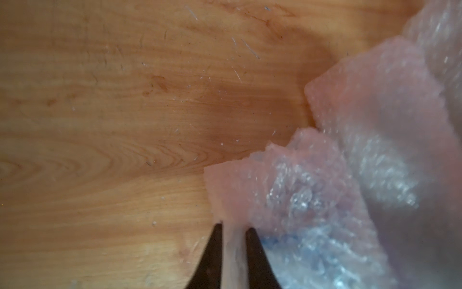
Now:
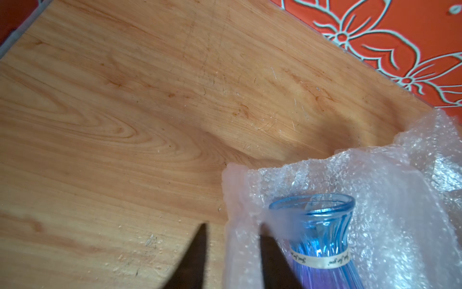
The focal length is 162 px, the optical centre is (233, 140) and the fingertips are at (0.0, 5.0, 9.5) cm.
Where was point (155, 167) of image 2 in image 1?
[55, 200]
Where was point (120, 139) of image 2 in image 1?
[4, 181]
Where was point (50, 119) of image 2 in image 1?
out of view
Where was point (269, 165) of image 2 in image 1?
[214, 145]
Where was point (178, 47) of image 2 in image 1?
[43, 34]
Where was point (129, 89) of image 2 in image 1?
out of view
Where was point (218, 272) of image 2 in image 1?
out of view
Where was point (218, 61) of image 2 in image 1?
[105, 30]
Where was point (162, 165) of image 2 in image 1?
[64, 195]
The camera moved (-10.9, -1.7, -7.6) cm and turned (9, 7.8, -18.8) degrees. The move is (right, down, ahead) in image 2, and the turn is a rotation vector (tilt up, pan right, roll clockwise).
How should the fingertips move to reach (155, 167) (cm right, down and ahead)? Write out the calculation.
Match in image 1: (55, 200)
Lens distortion: small
With the camera's turn undone = (55, 200) rotated by (-9, -7.8, 18.8) degrees = (-32, 163)
Shift in x = -32 - 155 = -187 px
Pixels from centre = -32 - 233 = -265 px
Depth = (focal length * move right - pixels from centre * move ahead) / shift = (162 * (-10.9) - (-265) * (-7.6)) / (-187) = (-1765.8 - 2014) / (-187) = -3779.8 / (-187) = 20.2 cm
Right of the camera ≈ -9.8 cm
Down from the camera ≈ 3.2 cm
From the fingertips = (right, down, depth) - fingertips = (-9.8, 3.2, 20.2) - (0.0, 5.0, 9.5) = (-9.8, -1.8, 10.7) cm
Would closing now pinch that exact spot? no
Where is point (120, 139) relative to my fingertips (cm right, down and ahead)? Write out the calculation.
Match in image 1: (4, 181)
Lens distortion: small
With the camera's turn undone = (4, 181) rotated by (-9, -7.8, 18.8) degrees = (-90, 119)
Shift in x = -90 - 120 = -210 px
Pixels from centre = -90 - 233 = -323 px
Depth = (focal length * move right - pixels from centre * move ahead) / shift = (162 * (-10.9) - (-323) * (-7.6)) / (-210) = (-1765.8 - 2454.8) / (-210) = -4220.6 / (-210) = 20.1 cm
Right of the camera = (x - centre x) * depth / focal length = (120 - 233) * 20.1 / 162 = -14.0 cm
Down from the camera = (y - centre y) * depth / focal length = (139 - 140) * 20.1 / 162 = -0.1 cm
From the fingertips = (right, down, depth) - fingertips = (-14.0, -0.1, 20.1) - (0.0, 5.0, 9.5) = (-14.0, -5.1, 10.6) cm
Would closing now pinch that exact spot? no
